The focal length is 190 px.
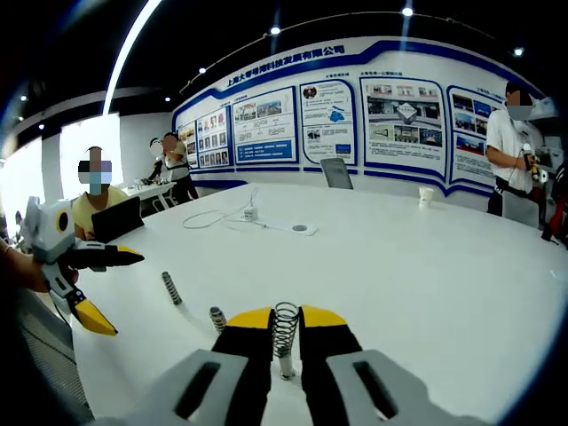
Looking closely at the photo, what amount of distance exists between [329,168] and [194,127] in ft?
11.035

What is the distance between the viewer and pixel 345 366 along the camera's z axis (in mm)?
47

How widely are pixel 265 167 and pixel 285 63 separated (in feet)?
5.219

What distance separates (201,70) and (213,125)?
3.655 ft

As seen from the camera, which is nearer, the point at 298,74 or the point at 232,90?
the point at 298,74

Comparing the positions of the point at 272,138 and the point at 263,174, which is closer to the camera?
the point at 272,138

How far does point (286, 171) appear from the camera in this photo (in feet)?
8.211

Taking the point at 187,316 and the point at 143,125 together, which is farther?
the point at 143,125

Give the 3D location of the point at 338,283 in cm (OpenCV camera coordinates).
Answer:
(8.5, 10.6, 28.7)

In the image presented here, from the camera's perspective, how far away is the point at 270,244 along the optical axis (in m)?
0.432

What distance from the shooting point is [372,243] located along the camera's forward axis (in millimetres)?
405

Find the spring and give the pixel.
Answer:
[286, 330]

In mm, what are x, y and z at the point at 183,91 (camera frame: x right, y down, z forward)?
(-2428, -2978, 3084)

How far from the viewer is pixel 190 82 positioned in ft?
8.888

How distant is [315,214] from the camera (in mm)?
619

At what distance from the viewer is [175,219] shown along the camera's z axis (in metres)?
0.634

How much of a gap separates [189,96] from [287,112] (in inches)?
106.21

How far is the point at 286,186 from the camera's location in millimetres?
1112
